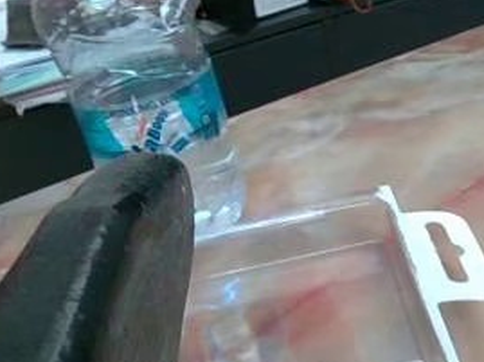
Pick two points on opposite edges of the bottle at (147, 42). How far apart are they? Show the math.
Actual span ≈ 4.8 cm
Edge pixels: (57, 65), (199, 30)
Span in pixels = √((199 - 57)² + (65 - 30)²) = 146 px
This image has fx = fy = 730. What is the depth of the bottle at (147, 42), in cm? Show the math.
Distance = focal length × actual span / span in pixels = 730 × 4.8 / 146 = 24.0 cm
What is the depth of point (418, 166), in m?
0.298
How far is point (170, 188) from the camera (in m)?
0.088
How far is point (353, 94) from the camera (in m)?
0.374
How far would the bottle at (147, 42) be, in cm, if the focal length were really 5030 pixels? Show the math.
Distance = focal length × actual span / span in pixels = 5030 × 4.8 / 146 = 165.4 cm
